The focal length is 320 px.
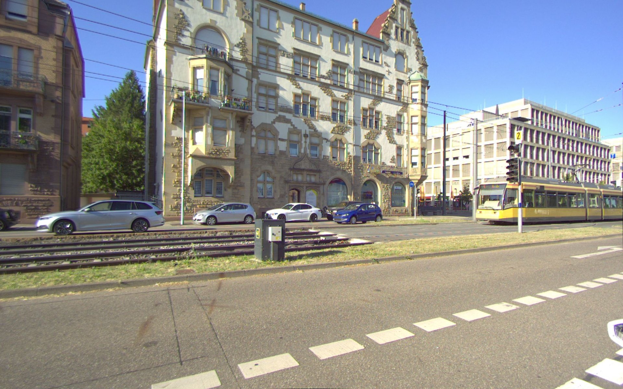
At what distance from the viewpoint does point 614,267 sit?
709 centimetres

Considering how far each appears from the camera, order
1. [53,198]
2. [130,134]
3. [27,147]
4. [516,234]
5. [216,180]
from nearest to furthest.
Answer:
[516,234], [27,147], [53,198], [216,180], [130,134]

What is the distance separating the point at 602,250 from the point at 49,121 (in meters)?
28.0

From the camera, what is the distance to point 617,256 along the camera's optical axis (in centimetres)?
851

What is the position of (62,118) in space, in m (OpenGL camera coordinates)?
(-16.22, 4.89, -20.62)

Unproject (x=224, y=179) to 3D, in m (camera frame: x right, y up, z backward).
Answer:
(-7.19, 1.36, -25.74)

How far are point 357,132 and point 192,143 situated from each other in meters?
16.7

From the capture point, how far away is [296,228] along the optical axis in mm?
15829

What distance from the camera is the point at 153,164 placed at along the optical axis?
2876cm

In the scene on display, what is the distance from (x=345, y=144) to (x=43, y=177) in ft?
78.3

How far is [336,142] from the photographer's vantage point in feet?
105

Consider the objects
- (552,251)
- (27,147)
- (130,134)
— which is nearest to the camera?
(552,251)

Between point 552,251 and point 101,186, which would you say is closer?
point 552,251

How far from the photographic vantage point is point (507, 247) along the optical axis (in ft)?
32.0

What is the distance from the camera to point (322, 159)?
101ft

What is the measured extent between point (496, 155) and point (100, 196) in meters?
74.3

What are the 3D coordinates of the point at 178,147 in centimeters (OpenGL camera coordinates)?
(-1011, 351, -2383)

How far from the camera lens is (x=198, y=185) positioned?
82.5ft

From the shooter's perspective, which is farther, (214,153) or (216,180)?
(216,180)

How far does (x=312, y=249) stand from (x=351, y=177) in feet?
81.3

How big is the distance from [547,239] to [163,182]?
22.9 m

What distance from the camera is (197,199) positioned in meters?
24.5

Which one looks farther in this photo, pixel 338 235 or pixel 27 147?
pixel 27 147
